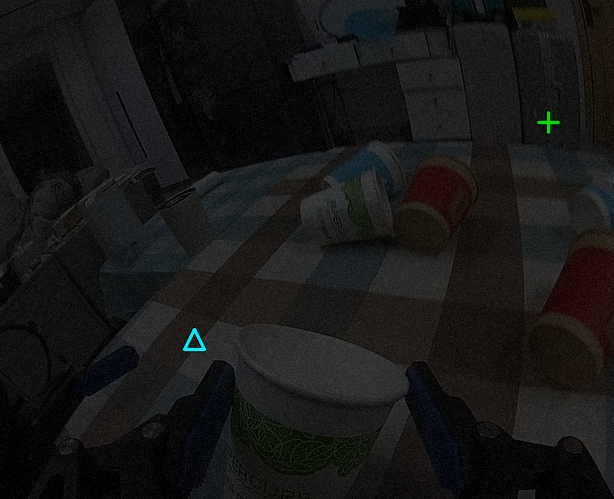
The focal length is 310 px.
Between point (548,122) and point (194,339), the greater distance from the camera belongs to point (548,122).
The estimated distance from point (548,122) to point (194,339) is 1.844 m.
